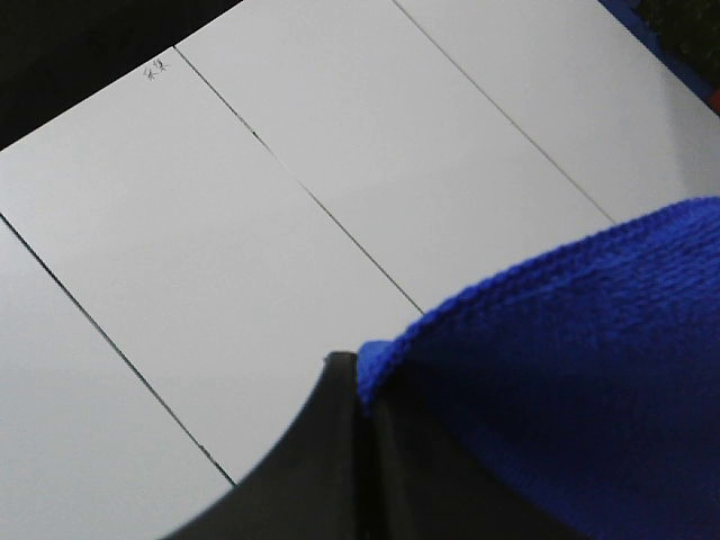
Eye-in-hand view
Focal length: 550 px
the spot at pixel (98, 253) depth (cm): 90
depth of the spot at pixel (18, 492) (cm): 79
measured distance the spot at pixel (288, 370) to the spot at pixel (18, 492) (cm): 41
camera range gap the spot at pixel (465, 125) over the spot at pixel (20, 200) (cm): 19
dist the spot at pixel (20, 200) to the spot at pixel (465, 125) (cm): 79
the spot at pixel (361, 90) vs the spot at pixel (288, 370) depth delta (cm): 17
true distance the spot at pixel (591, 23) to the spot at pixel (361, 90) (cm): 53
camera depth of the spot at pixel (591, 23) (cm): 119
